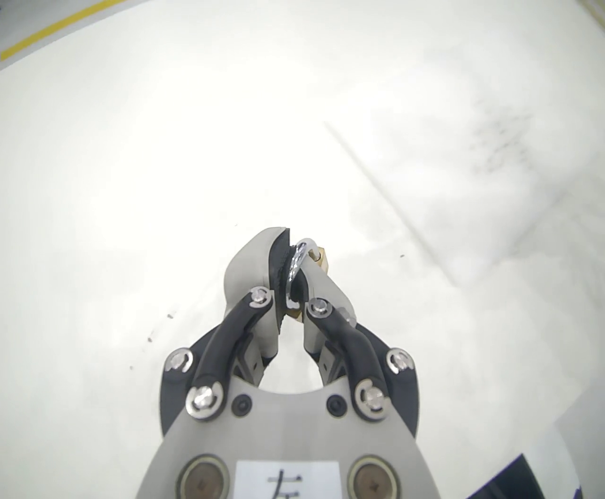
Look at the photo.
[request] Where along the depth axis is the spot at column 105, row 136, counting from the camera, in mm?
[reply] 198 millimetres
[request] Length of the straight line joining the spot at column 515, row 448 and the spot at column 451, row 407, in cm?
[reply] 8.4 centimetres
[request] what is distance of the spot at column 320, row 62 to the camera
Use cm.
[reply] 22.2 centimetres
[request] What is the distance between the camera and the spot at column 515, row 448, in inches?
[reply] 7.0 inches
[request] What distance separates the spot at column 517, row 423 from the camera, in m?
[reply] 0.182 metres
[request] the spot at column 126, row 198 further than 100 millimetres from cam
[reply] yes
